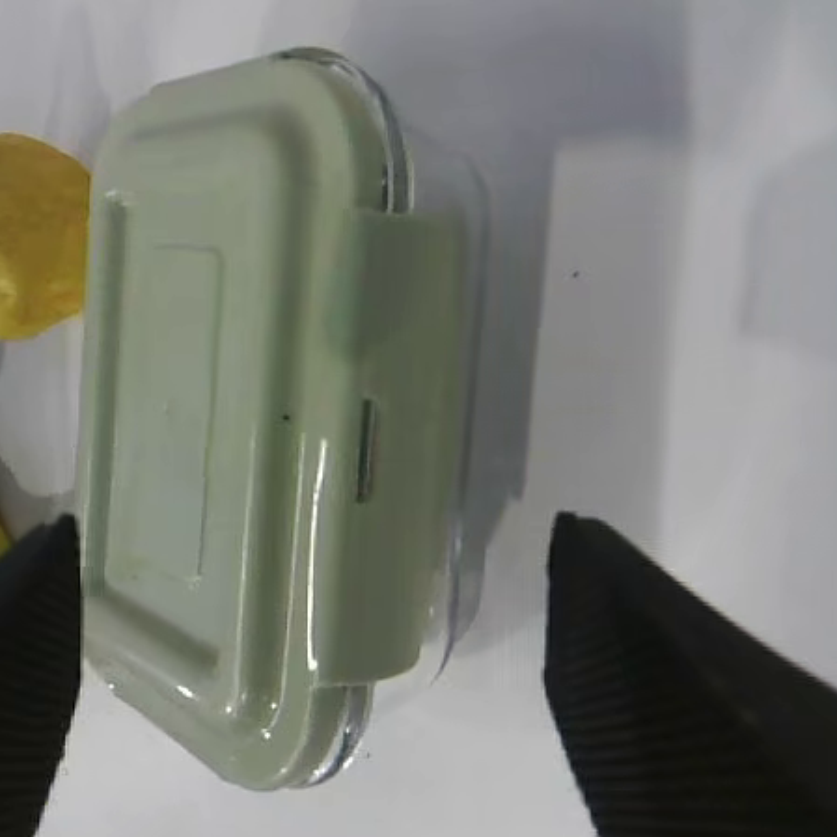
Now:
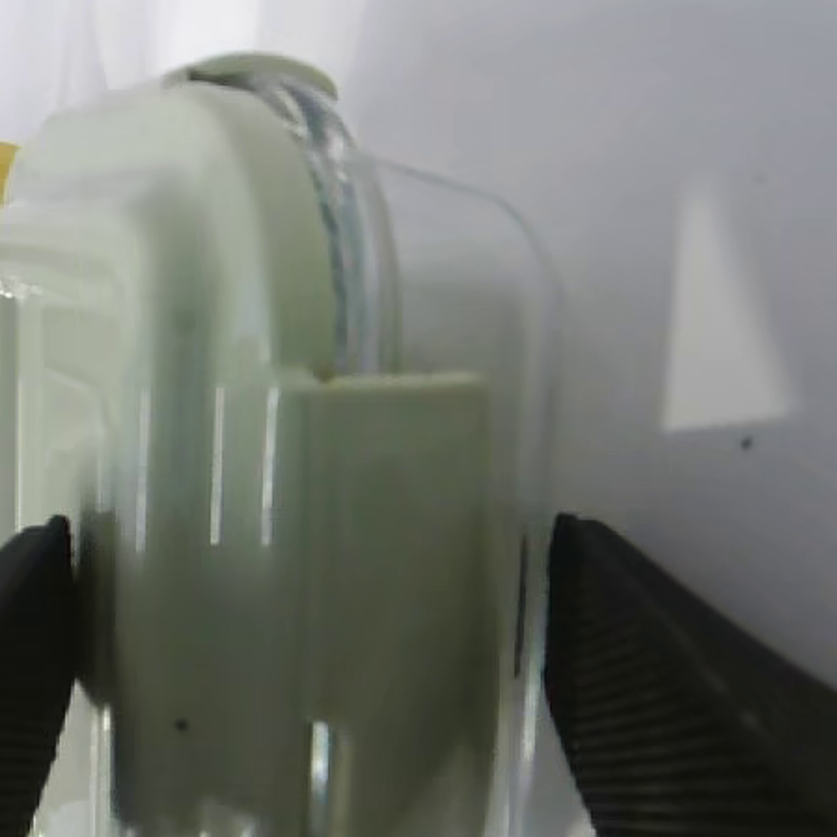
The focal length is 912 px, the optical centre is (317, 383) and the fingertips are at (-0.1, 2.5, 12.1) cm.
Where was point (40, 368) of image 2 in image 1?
[147, 251]
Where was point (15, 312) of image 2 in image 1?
[125, 216]
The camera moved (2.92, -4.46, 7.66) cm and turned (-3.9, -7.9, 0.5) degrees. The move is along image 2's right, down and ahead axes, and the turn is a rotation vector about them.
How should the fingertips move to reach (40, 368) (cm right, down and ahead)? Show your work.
In image 1: (147, 251)
Lens distortion: small
With the camera's turn undone = (147, 251) rotated by (3.9, 7.9, -0.5) degrees = (272, 190)
Disparity in x = 272 - 40 = 232 px
Pixels from centre = 272 - 317 = -45 px
Depth = (focal length * move right - pixels from centre * move ahead) / disparity = (912 * 2.92 - (-45) * 7.66) / 232 = (2663.04 - (-344.7)) / 232 = 3007.74 / 232 = 13.0 cm
Right of the camera = (x - centre x) * depth / focal length = (40 - 317) * 13.0 / 912 = -3.9 cm
Down from the camera = (y - centre y) * depth / focal length = (368 - 383) * 13.0 / 912 = -0.2 cm
From the fingertips = (right, down, depth) - fingertips = (-3.9, -0.2, 13.0) - (-0.1, 2.5, 12.1) = (-3.8, -2.7, 0.9) cm
Would closing now pinch that exact spot? no
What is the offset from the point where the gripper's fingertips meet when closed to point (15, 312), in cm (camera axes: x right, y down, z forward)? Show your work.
In image 1: (125, 216)
Lens distortion: small
With the camera's turn undone = (125, 216) rotated by (3.9, 7.9, -0.5) degrees = (250, 156)
Disparity in x = 250 - 15 = 235 px
Pixels from centre = 250 - 317 = -67 px
Depth = (focal length * move right - pixels from centre * move ahead) / disparity = (912 * 2.92 - (-67) * 7.66) / 235 = (2663.04 - (-513.22)) / 235 = 3176.26 / 235 = 13.5 cm
Right of the camera = (x - centre x) * depth / focal length = (15 - 317) * 13.5 / 912 = -4.5 cm
Down from the camera = (y - centre y) * depth / focal length = (312 - 383) * 13.5 / 912 = -1.1 cm
From the fingertips = (right, down, depth) - fingertips = (-4.5, -1.1, 13.5) - (-0.1, 2.5, 12.1) = (-4.4, -3.6, 1.4) cm
Would closing now pinch that exact spot? no
